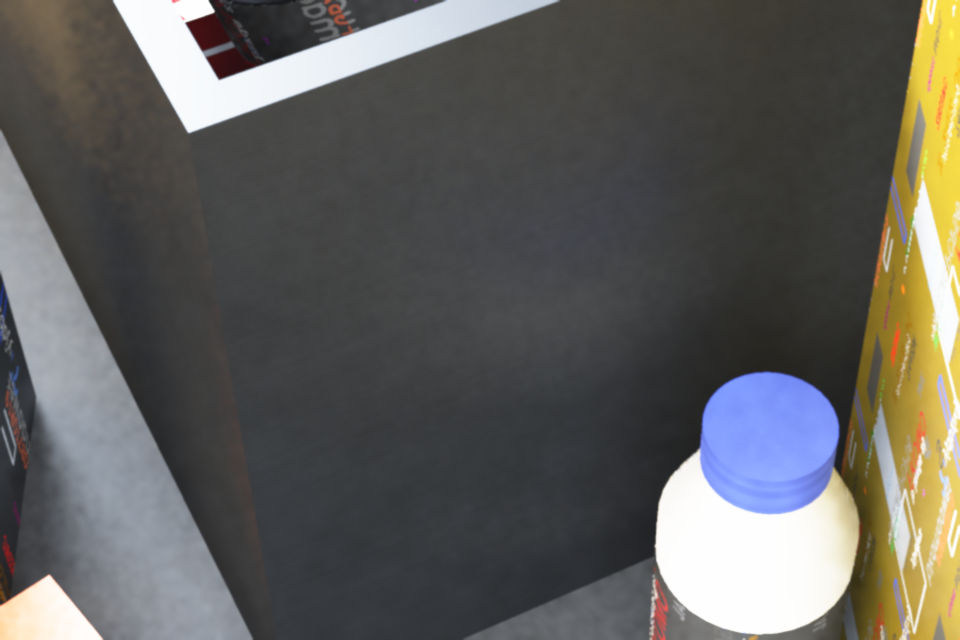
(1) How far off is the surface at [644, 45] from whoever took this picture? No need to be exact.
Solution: 472 millimeters
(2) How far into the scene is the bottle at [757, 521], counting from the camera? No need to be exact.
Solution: 510 millimeters
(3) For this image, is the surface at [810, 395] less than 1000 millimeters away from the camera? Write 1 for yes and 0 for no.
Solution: 1
